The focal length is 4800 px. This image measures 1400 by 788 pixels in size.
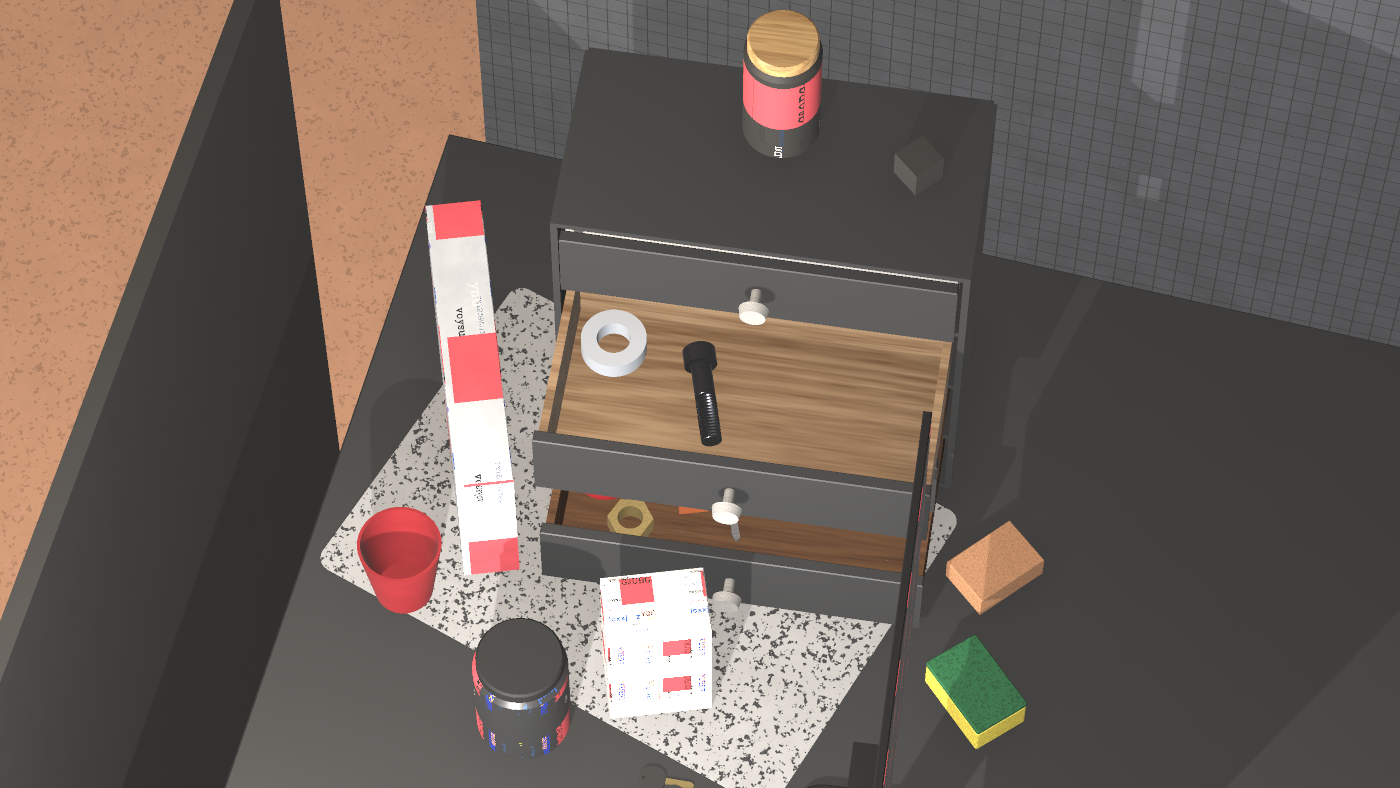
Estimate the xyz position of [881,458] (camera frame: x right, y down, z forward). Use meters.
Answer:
(0.168, 0.060, 4.428)

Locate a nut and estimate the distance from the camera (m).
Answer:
(630, 510), 4.606 m

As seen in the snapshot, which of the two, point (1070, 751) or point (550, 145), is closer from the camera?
point (1070, 751)

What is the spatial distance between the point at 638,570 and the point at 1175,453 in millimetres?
545

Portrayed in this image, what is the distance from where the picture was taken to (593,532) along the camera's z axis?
451.1 centimetres

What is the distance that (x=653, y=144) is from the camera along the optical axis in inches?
172.18

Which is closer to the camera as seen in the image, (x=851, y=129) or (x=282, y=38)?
(x=851, y=129)

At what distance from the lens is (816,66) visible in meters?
4.261

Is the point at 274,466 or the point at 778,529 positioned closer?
the point at 778,529

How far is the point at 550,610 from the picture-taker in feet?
15.014

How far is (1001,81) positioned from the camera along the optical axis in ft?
15.611

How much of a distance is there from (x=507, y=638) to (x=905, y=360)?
45.4cm

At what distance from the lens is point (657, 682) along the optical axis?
14.645 ft

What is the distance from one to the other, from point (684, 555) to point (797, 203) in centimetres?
37.7

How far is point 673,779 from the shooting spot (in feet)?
14.723

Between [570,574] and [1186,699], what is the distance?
59.6 cm

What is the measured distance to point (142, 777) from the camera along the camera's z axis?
4911mm

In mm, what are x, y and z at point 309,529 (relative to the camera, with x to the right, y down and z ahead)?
(-445, 154, 5461)
